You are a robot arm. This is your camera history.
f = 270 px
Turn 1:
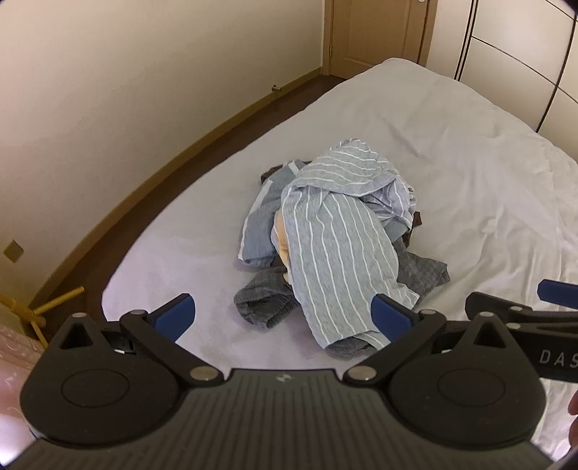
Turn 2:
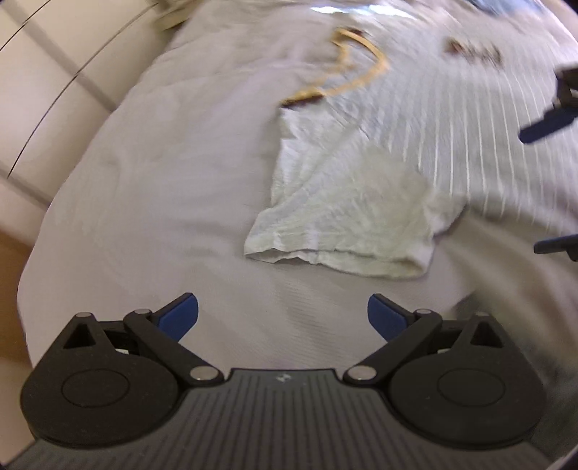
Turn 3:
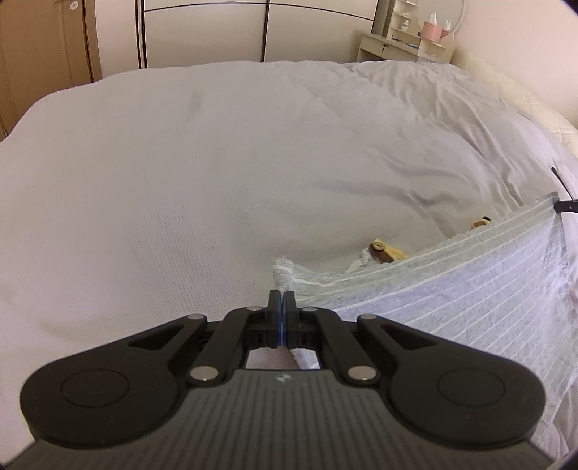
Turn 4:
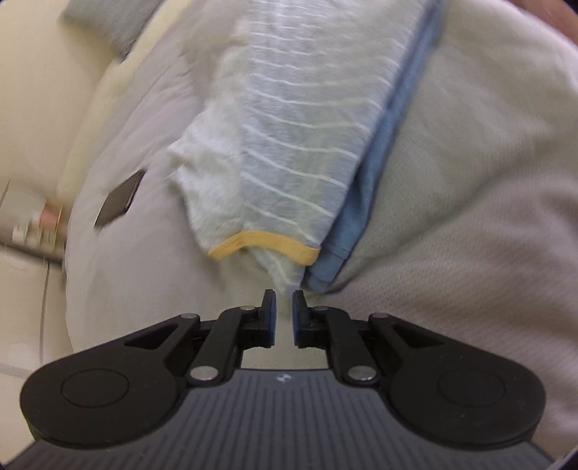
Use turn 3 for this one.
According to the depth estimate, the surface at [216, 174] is 0.335 meters from the camera.
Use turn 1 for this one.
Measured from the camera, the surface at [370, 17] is 1.471 meters away.
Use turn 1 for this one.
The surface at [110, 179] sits 1.039 meters from the camera.
